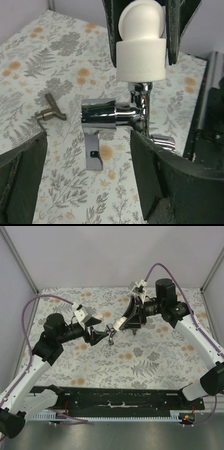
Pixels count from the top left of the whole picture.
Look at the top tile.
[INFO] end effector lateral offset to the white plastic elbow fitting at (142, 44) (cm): 3.7 to the right
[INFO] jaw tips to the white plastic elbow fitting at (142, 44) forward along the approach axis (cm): 3.2
